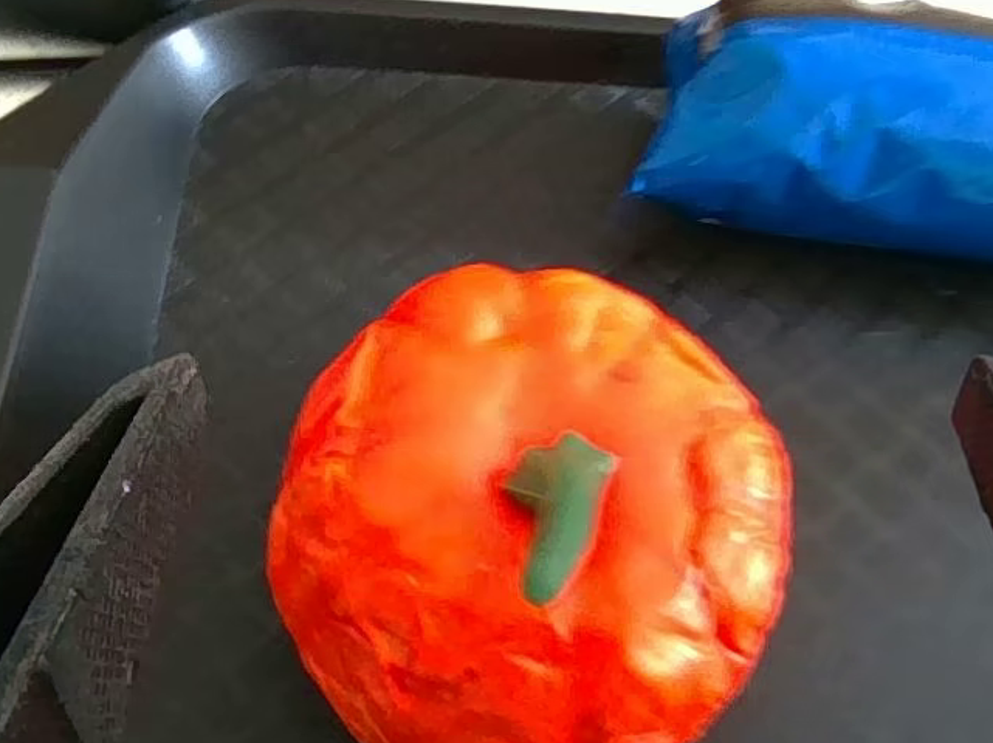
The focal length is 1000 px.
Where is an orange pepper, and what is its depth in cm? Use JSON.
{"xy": [530, 530], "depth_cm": 12.9}
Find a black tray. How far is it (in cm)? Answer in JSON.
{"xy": [19, 212], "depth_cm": 18.4}
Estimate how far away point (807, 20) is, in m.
0.20
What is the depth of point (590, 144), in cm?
23.5
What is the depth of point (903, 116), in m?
0.19
